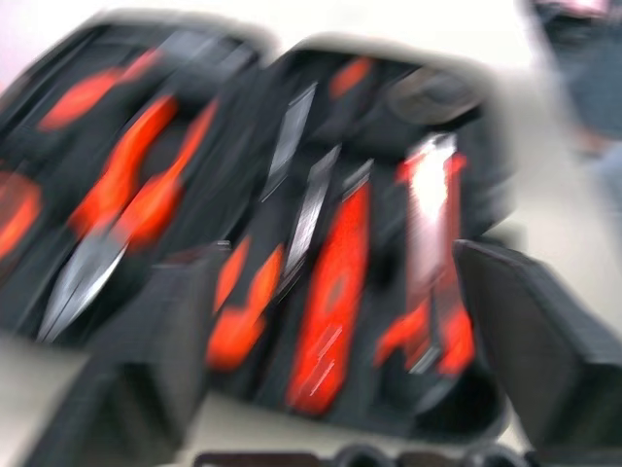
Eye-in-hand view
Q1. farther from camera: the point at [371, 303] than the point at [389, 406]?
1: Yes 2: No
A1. 1: Yes

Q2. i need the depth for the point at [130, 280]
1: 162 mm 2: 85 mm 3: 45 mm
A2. 1: 162 mm

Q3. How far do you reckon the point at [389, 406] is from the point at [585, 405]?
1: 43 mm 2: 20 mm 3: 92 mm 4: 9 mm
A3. 3: 92 mm

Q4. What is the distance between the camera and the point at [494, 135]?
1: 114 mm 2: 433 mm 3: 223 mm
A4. 3: 223 mm

